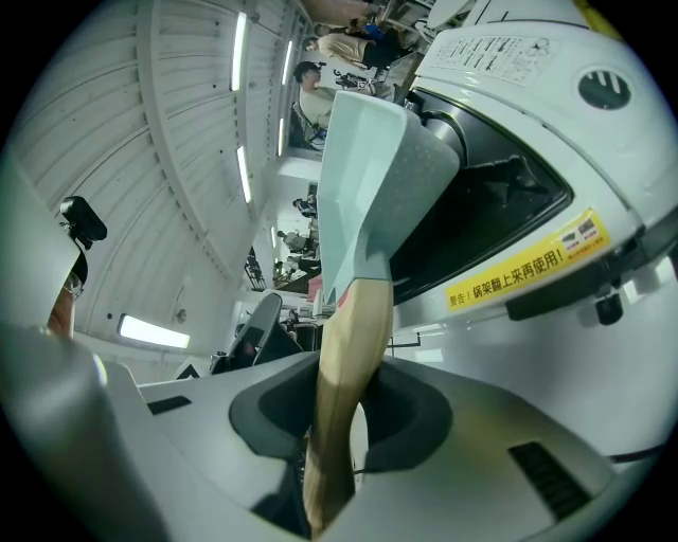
Relative to the camera, pixel column 207, row 181 sits at a depth of 7.3 feet.
Relative to the camera, pixel column 224, row 275 sits at a depth of 11.8 feet.
Of pixel column 243, row 206 and pixel column 225, row 173, the more distant from the viewpoint is pixel column 243, row 206.
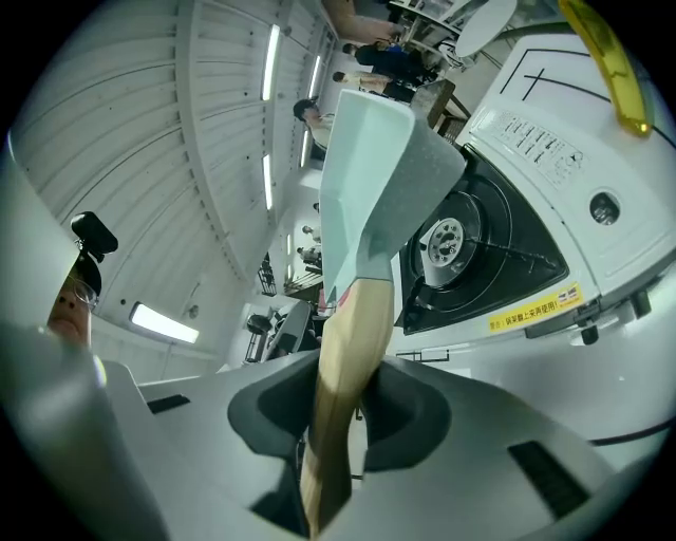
Relative to the camera, pixel column 213, row 278 sits at a depth of 9.0 feet.
Relative to the camera, pixel column 194, row 280 sits at a depth of 7.1 feet.
Of pixel column 249, row 218 and pixel column 219, row 226, the more distant from the viewpoint is pixel column 249, row 218.
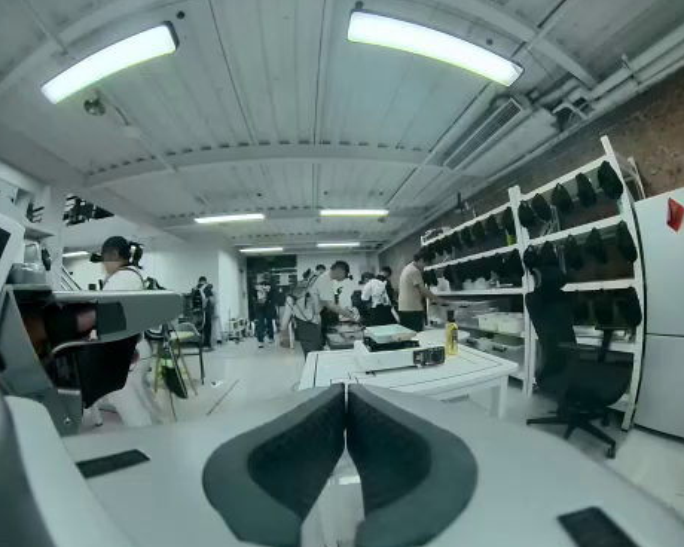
Relative to the camera, pixel column 504, row 176 sits at a depth of 8.8 feet.
Relative to the camera, pixel column 406, row 134 sits at a depth of 8.4 feet.
Of pixel column 366, row 141 and pixel column 445, row 85, the more distant from the viewpoint is pixel column 366, row 141.
